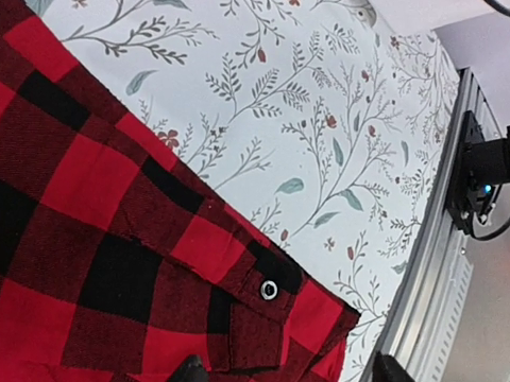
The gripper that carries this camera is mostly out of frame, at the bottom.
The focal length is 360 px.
For the fingertips to be even with the flannel, the arm must advance 2.4 inches.
With respect to the fingers, the flannel is located on the left.
